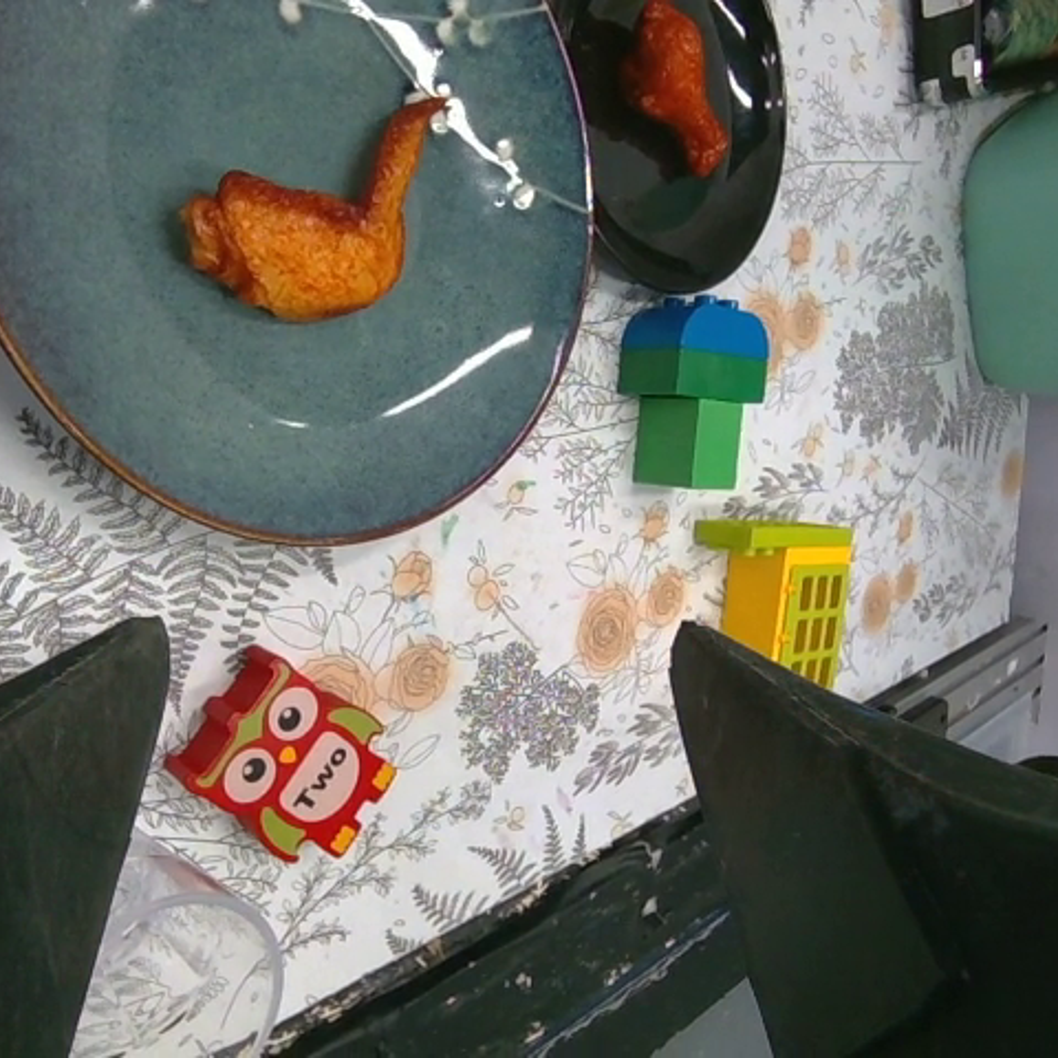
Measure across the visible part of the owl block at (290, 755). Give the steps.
True size ≈ 4.8 cm
Edge pixels: (243, 823), (332, 695)
Size in the image = √((332 - 243)² + (823 - 695)²) = 156 px
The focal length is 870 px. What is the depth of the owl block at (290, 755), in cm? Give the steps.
Distance from the camera = focal length × true size / size in the image = 870 × 4.8 / 156 = 26.8 cm
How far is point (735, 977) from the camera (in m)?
0.51
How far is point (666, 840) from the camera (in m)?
0.45
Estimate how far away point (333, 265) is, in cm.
24.9
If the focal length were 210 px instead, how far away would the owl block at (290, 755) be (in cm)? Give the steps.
Distance from the camera = focal length × true size / size in the image = 210 × 4.8 / 156 = 6.5 cm
